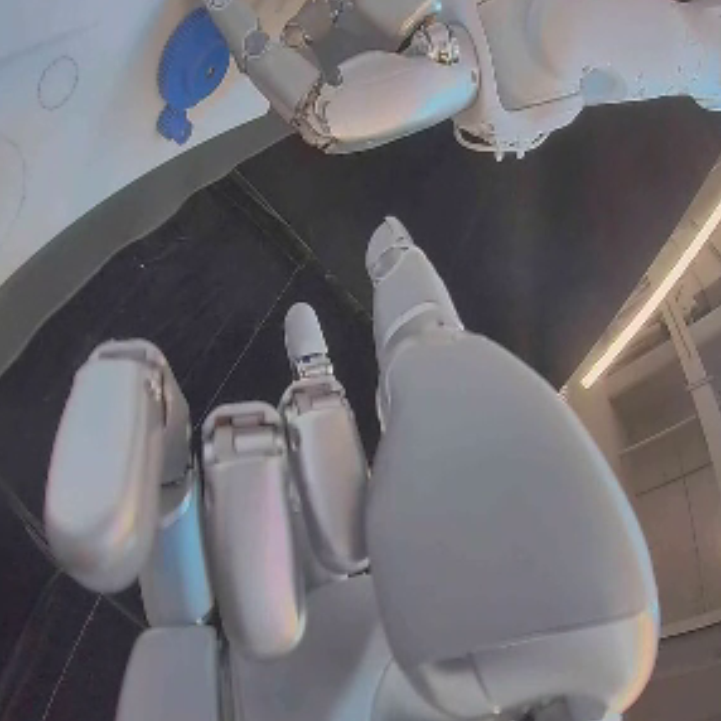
### In three-dimensional space, how far apart are the surface at (x=515, y=336) and the surface at (x=528, y=283) in mm? A rough figure will do. Don't use digits.
One hundred fifty-one millimetres.

### How much extra depth does the surface at (x=515, y=336) have over the surface at (x=283, y=210) in mm? A rough figure will do. Don't use digits.
One hundred thirty millimetres.

### Tell me the distance between the camera and the surface at (x=497, y=265). I need it in mm. A rough figure will do. Don't use digits.
Eight hundred seventy-five millimetres.

### Tell me the distance from the viewpoint to the surface at (x=528, y=283). I need it in mm. A rough figure will do. Don't use digits.
Eight hundred eighty-eight millimetres.

### I'd like the distance from the camera to the surface at (x=276, y=255). I need it in mm. A rough figure will do. Don't use digits.
Eight hundred eighty millimetres.

